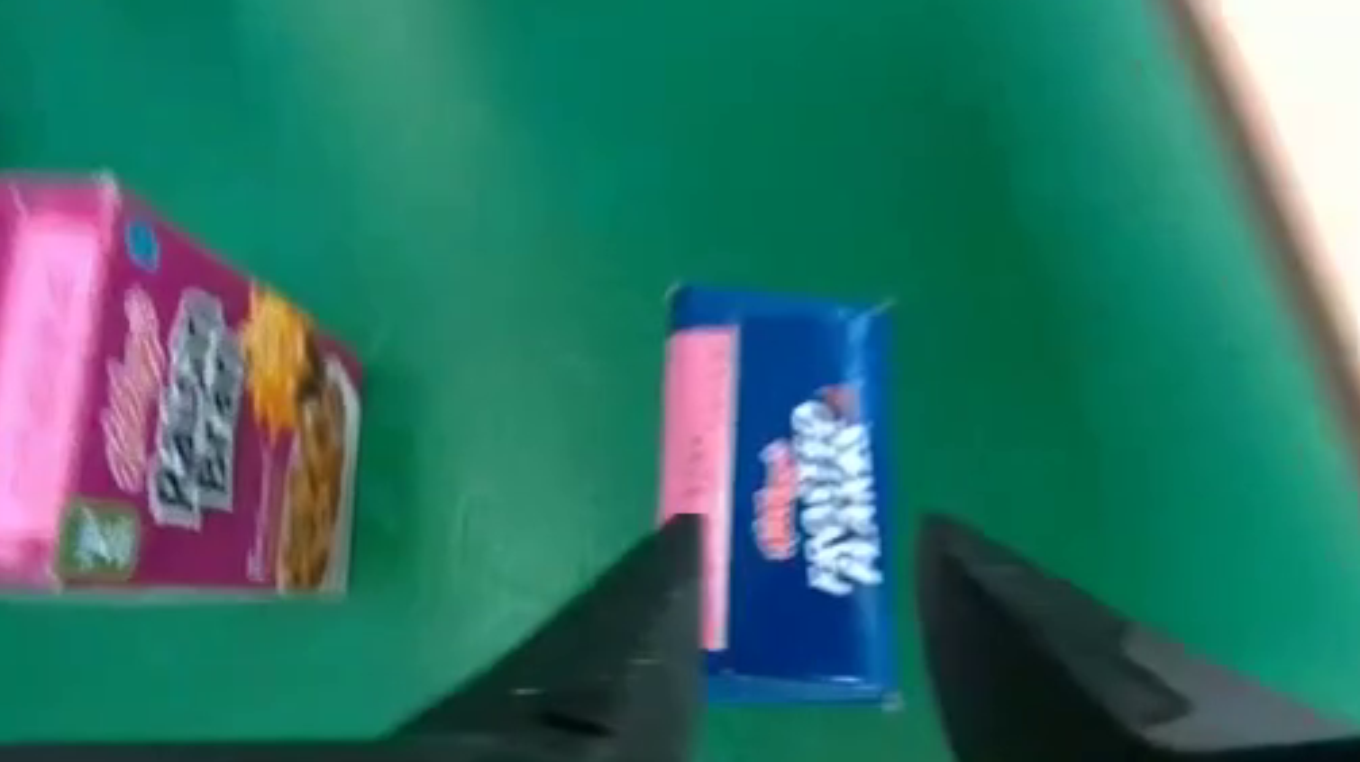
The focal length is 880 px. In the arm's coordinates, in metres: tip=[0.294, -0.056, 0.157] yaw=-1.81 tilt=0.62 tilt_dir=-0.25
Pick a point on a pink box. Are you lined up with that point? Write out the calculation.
Pink box: at (120, 382)
Spot straight below the gripper: (806, 585)
Offset right in the image: about -0.126 m
Offset up in the image: about 0.036 m
Image right, in the arm's axes = (cos(yaw), sin(yaw)) = (cos(-1.81), sin(-1.81)) = (-0.237, -0.972)
Image up, in the arm's axes = (-sin(yaw), cos(yaw)) = (0.972, -0.237)
Move = offset right * image right + offset up * image up = -0.126 * (-0.237, -0.972) + 0.036 * (0.972, -0.237) = (0.065, 0.114) m
Goal = tip + move = (0.294, -0.056) + (0.065, 0.114) = (0.359, 0.058) m
Length of the move = sqrt(0.065^2 + 0.114^2) = 0.131 m
Lined up (within 0.02 m)? 0.131 >= 0.02, so no
